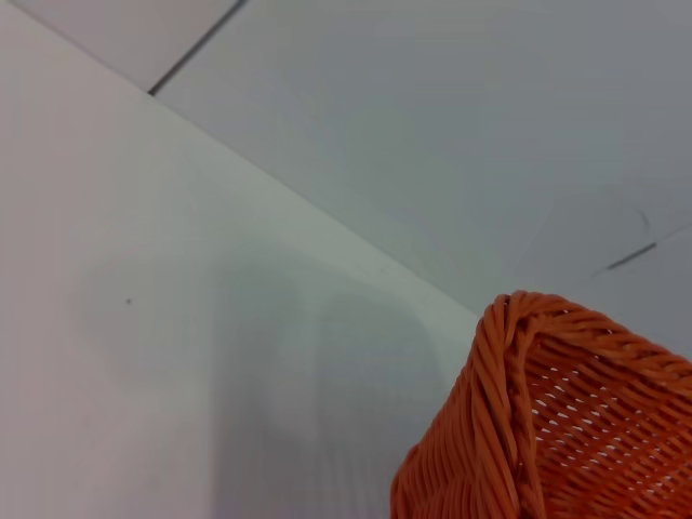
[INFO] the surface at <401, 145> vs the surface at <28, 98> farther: The surface at <401, 145>.
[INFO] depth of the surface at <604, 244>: 54.4 cm.
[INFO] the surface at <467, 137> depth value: 43.5 cm.
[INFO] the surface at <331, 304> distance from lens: 41.4 cm.
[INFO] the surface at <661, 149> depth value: 46.2 cm.
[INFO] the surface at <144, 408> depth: 25.9 cm.
